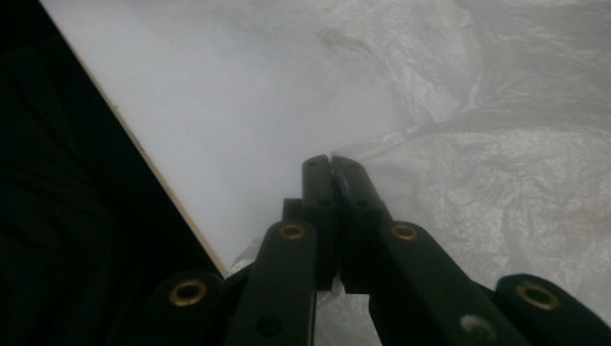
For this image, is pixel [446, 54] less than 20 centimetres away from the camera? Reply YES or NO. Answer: YES
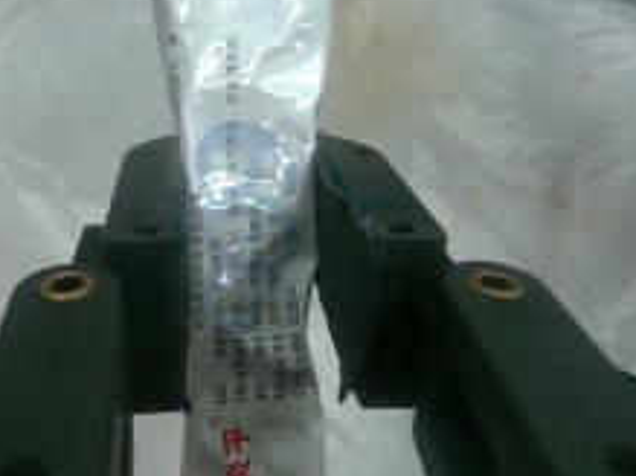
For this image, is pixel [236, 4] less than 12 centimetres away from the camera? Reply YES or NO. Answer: YES
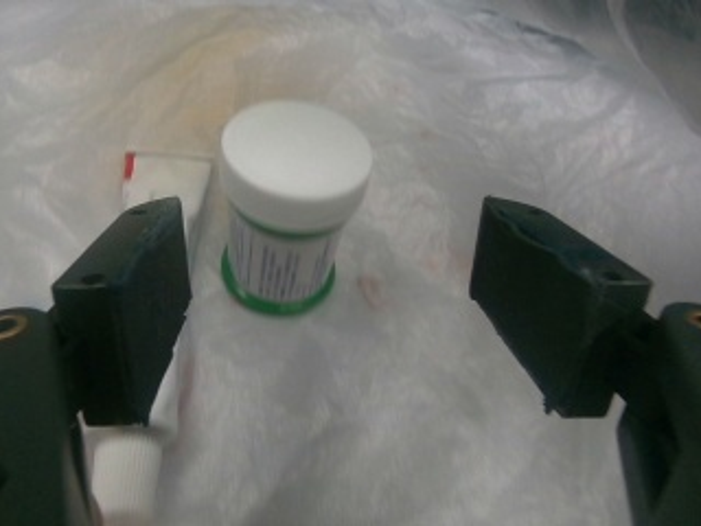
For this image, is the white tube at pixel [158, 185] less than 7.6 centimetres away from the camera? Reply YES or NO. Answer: NO
